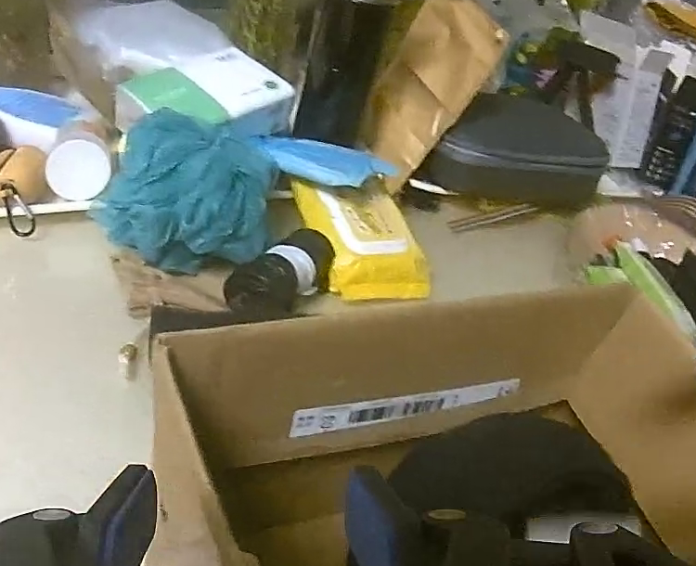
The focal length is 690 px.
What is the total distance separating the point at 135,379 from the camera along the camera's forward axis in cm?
43.1

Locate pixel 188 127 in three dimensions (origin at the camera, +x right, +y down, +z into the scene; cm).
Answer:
(-11.4, -11.5, 48.7)

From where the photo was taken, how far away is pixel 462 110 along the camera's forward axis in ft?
2.209

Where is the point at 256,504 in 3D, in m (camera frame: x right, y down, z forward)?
(-0.045, 0.112, 0.334)

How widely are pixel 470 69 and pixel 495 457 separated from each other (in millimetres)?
416

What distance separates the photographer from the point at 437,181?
0.669 metres

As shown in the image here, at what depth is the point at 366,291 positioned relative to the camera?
0.538m

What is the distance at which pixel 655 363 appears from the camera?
344 millimetres

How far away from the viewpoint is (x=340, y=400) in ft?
0.985

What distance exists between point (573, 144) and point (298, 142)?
0.998 feet

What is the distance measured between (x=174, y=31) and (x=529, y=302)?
1.631ft

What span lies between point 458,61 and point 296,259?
28.0cm

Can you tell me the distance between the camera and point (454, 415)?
345 millimetres

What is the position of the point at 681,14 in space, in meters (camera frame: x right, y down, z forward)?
(0.517, -0.407, 0.904)

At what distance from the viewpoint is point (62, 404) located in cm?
40.1

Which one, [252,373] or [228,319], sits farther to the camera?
[228,319]

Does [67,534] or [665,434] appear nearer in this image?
[67,534]

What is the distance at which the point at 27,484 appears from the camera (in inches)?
13.91

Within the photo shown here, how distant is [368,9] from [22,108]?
32.0 centimetres

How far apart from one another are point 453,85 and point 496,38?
0.067 metres

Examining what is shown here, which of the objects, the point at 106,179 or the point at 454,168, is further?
the point at 454,168

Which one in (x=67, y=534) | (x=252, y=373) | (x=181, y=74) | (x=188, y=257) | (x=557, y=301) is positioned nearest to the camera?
(x=67, y=534)

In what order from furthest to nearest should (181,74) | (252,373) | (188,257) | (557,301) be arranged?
1. (181,74)
2. (188,257)
3. (557,301)
4. (252,373)
